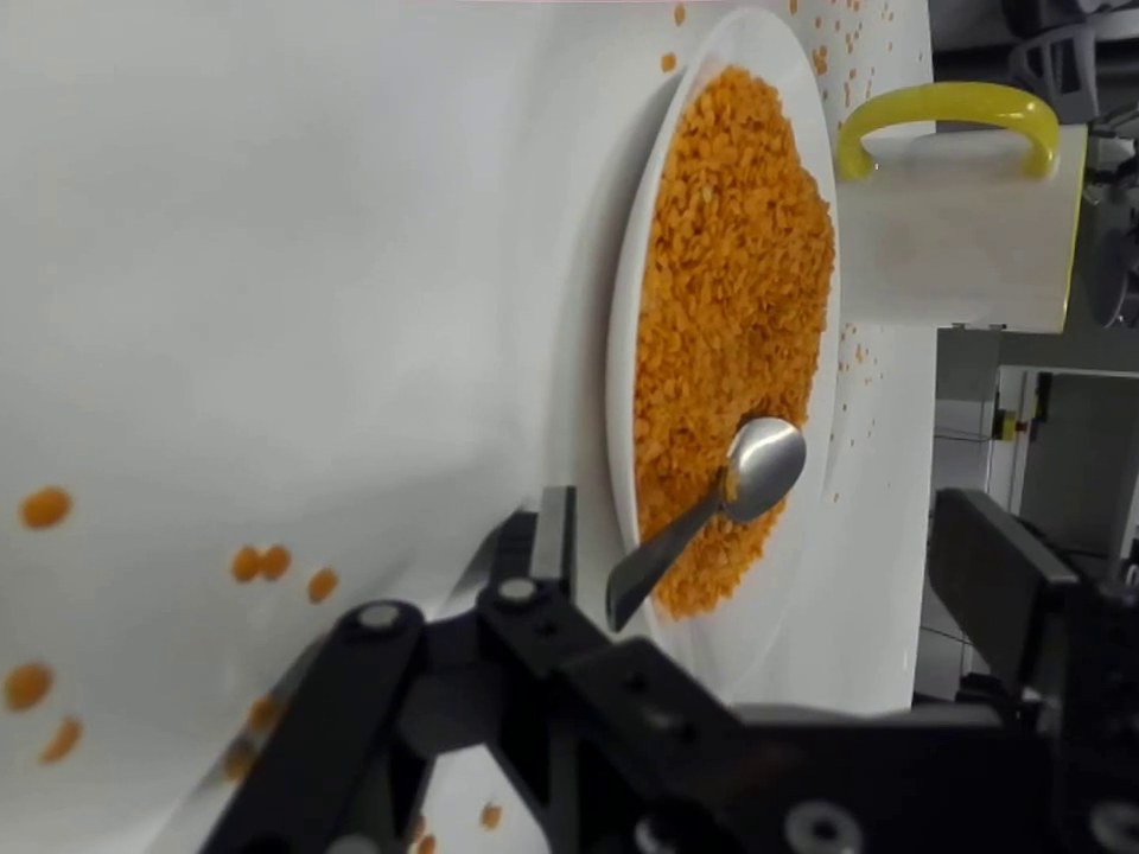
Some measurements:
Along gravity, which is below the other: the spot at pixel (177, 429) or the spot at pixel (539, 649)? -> The spot at pixel (177, 429)
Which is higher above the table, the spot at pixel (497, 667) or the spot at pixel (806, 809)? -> The spot at pixel (806, 809)
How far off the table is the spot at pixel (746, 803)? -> About 6.6 cm
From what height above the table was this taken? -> About 8.6 cm
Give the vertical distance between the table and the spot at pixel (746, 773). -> About 6.5 cm
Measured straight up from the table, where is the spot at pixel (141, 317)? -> About 0.0 cm
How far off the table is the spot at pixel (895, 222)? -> About 3.3 cm
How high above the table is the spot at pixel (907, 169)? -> About 3.6 cm
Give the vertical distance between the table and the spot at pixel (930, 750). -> About 8.0 cm
